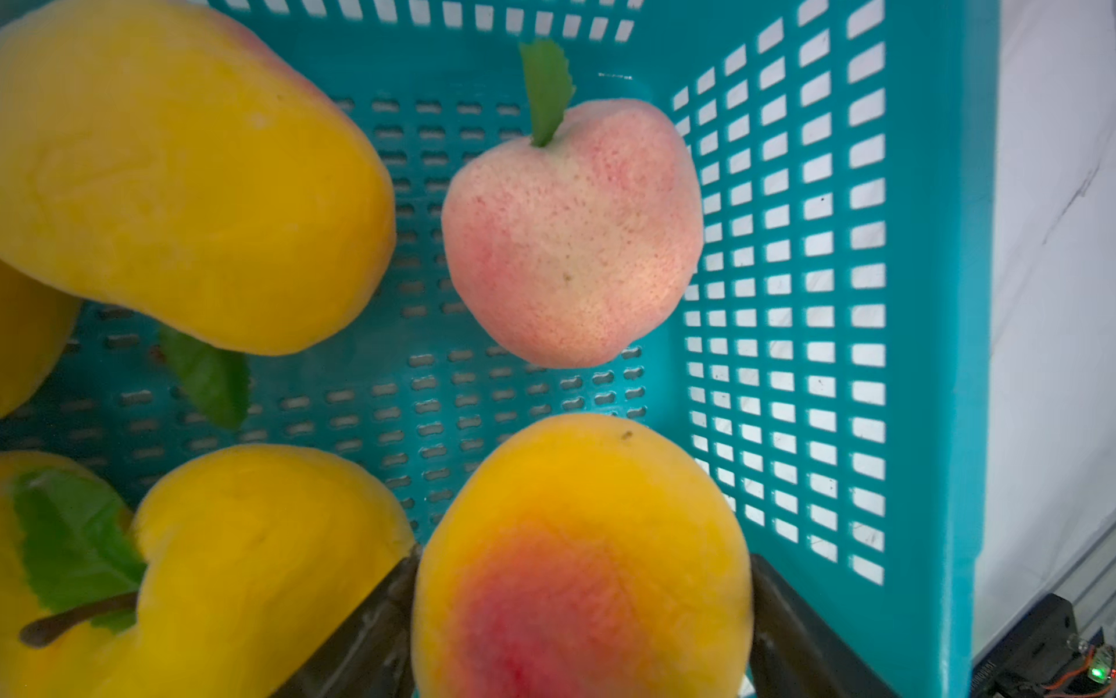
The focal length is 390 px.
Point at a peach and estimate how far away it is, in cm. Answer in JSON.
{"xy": [571, 221], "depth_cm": 8.9}
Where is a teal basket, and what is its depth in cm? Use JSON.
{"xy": [811, 371], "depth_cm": 12.7}
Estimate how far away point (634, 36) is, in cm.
15.1
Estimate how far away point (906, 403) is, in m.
0.10
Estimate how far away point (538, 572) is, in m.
0.06
